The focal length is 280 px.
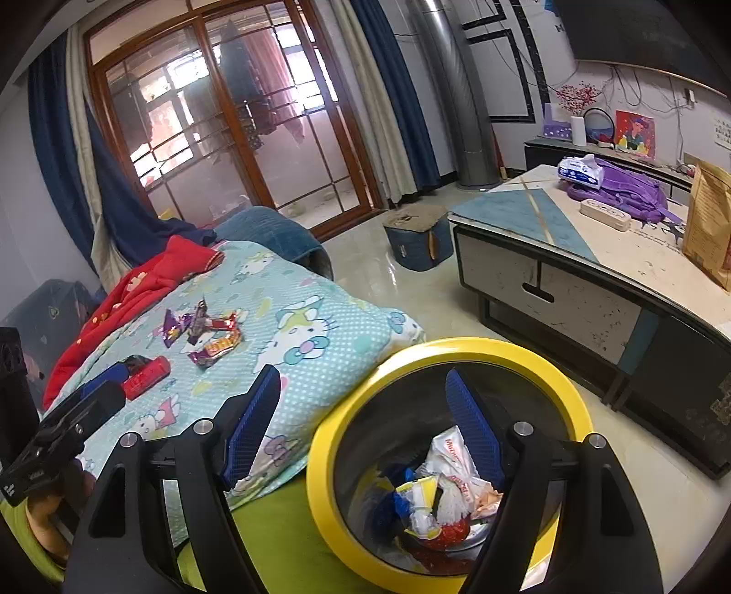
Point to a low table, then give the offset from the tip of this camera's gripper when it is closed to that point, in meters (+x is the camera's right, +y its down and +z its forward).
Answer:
(571, 256), offset (0.455, -0.132, 0.355)

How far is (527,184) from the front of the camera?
832 millimetres

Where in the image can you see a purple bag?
(626, 188)

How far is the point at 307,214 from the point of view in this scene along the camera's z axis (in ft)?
6.918

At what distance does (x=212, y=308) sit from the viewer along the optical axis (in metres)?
0.458

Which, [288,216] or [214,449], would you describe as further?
[288,216]

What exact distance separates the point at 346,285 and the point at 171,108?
5.798 feet

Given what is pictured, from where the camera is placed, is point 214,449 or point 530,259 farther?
point 530,259

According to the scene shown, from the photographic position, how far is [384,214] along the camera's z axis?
2.169 metres

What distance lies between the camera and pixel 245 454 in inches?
2.95

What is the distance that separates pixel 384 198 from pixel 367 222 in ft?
0.899

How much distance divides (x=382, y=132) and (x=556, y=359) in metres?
1.817

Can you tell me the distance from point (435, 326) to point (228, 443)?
3.427ft

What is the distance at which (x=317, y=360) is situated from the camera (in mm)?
275

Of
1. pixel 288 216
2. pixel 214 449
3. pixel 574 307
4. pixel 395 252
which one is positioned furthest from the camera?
pixel 288 216

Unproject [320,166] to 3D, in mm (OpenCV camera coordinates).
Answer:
(-332, -1038, 1992)

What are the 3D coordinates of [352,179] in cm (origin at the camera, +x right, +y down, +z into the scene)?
(-9.1, -98.2, 213.6)

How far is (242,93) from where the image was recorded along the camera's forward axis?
4.766 feet

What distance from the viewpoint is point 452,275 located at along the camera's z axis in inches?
50.19
